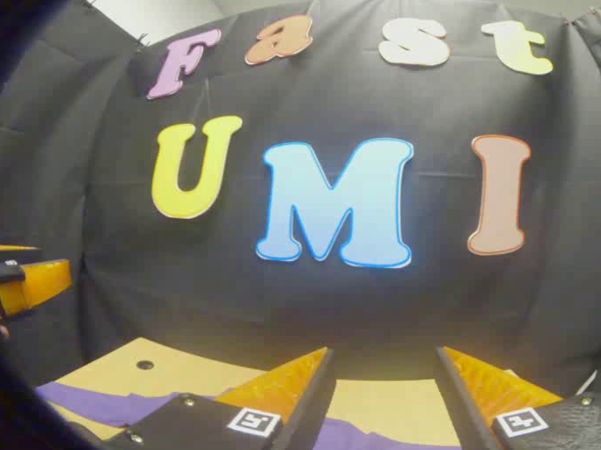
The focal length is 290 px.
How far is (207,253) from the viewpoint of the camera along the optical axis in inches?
29.16

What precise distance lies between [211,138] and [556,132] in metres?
0.995

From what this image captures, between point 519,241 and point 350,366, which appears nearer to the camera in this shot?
point 519,241

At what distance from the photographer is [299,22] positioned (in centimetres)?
79.0

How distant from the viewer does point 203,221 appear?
0.754 m

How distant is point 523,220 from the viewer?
52.8 centimetres

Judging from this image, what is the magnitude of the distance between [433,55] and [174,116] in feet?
2.787

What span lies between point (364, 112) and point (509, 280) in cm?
61.9

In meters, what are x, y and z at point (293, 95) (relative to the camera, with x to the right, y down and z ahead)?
(-0.046, -0.418, 0.744)

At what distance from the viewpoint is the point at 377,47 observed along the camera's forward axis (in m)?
0.695

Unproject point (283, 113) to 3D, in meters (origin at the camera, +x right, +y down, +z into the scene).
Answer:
(-0.066, -0.349, 0.745)

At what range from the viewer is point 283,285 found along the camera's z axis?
2.208 ft

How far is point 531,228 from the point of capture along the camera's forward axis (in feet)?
1.708

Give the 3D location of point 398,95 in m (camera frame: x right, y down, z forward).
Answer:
(0.236, -0.398, 0.650)

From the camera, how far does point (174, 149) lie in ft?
2.627

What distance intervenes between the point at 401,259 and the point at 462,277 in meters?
0.157

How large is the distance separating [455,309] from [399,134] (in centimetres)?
51.4

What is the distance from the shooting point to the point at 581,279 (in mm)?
433

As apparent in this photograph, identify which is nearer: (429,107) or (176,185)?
(429,107)

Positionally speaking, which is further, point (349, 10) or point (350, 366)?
point (349, 10)
